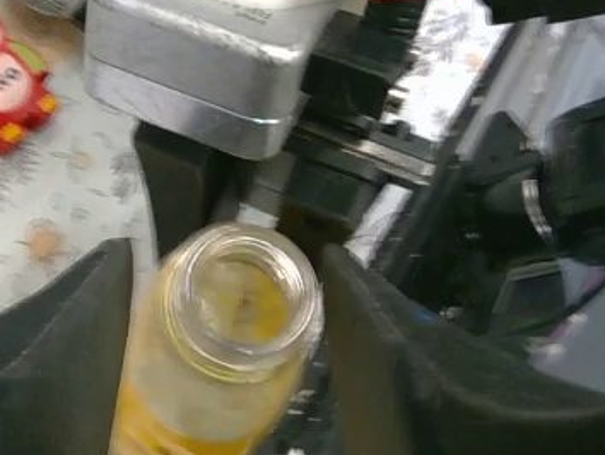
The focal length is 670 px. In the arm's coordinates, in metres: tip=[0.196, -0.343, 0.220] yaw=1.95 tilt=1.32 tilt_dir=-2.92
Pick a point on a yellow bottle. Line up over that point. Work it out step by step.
Yellow bottle: pixel (224, 334)
Spot straight below the gripper: (226, 260)
Error right in the picture ~ 0.000 m
Error up in the picture ~ -0.017 m
Picture right, in the arm's axes = (cos(yaw), sin(yaw)) = (cos(1.95), sin(1.95)) = (-0.370, 0.929)
Picture up, in the arm's axes = (-sin(yaw), cos(yaw)) = (-0.929, -0.370)
Move = error right * picture right + error up * picture up = 0.000 * (-0.370, 0.929) + (-0.017) * (-0.929, -0.370) = (0.016, 0.006) m
Target = tip + move = (0.196, -0.343) + (0.016, 0.006) = (0.212, -0.337) m
Distance to move = sqrt(0.016**2 + 0.006**2) = 0.017 m
Already lined up (within 0.02 m)? 0.017 < 0.02, so yes
